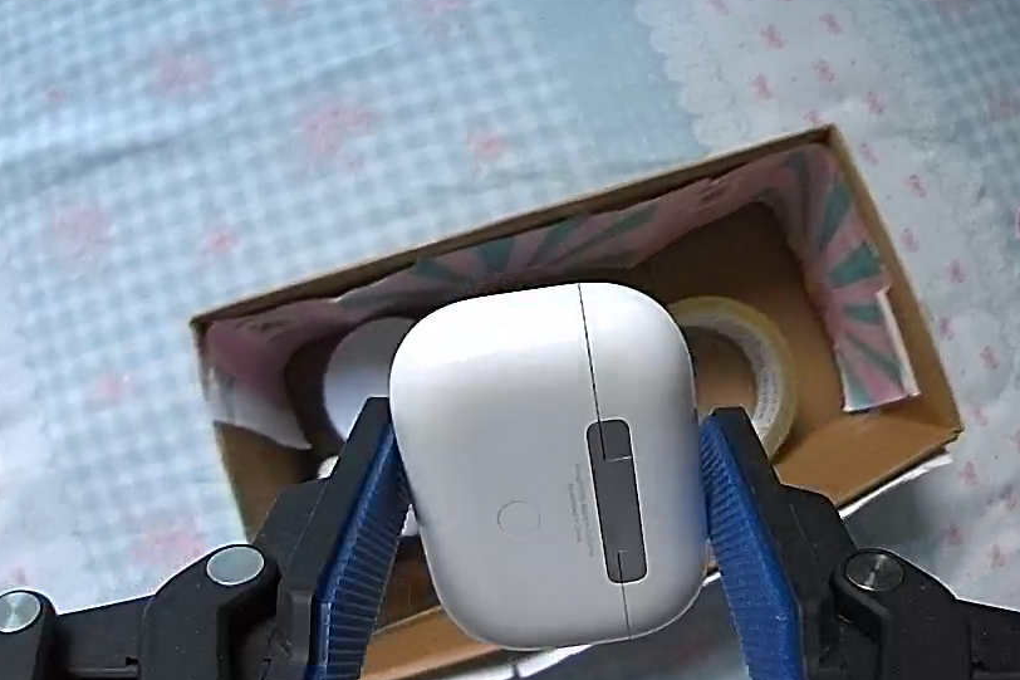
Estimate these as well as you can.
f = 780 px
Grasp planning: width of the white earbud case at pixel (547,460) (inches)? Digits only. 1.6
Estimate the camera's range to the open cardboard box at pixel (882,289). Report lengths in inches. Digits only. 14.0
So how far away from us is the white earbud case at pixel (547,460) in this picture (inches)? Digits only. 3.7
